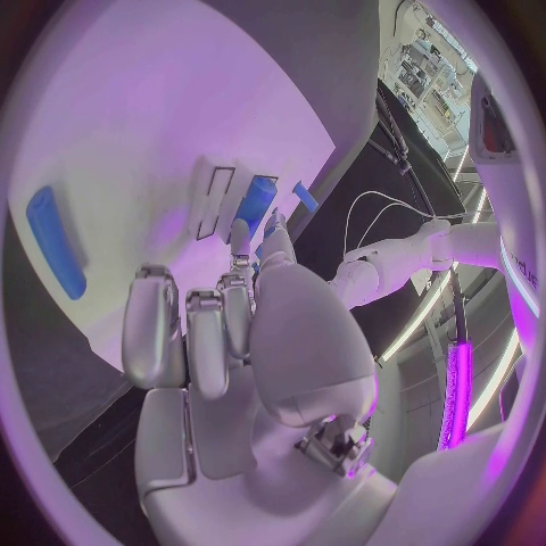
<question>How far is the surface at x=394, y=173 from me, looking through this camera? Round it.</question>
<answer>0.48 m</answer>
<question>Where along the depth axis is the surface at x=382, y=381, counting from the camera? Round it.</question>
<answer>1.59 m</answer>
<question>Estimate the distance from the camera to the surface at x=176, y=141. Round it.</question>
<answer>0.06 m</answer>
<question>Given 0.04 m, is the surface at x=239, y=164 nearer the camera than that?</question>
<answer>no</answer>
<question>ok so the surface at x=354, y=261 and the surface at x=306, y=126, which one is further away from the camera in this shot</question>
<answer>the surface at x=354, y=261</answer>
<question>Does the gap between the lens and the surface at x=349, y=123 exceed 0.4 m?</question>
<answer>no</answer>
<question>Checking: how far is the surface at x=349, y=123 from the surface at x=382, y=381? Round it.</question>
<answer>2.50 m</answer>
